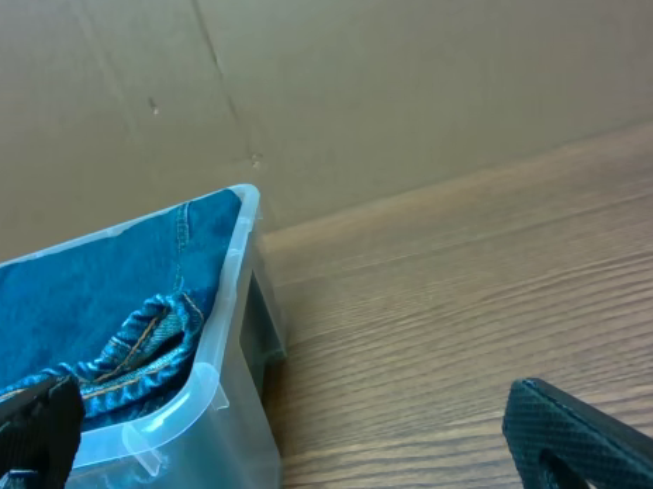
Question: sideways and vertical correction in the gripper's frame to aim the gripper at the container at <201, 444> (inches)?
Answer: left: 1.6, down: 4.0

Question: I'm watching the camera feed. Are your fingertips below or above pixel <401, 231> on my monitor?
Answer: below

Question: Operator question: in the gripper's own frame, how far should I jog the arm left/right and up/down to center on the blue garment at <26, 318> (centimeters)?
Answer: left: 20.6, down: 13.2

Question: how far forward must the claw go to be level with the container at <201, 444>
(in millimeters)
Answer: 76

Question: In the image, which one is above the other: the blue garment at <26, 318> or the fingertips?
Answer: the blue garment at <26, 318>

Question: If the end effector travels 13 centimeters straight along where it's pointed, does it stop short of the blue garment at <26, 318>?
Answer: yes

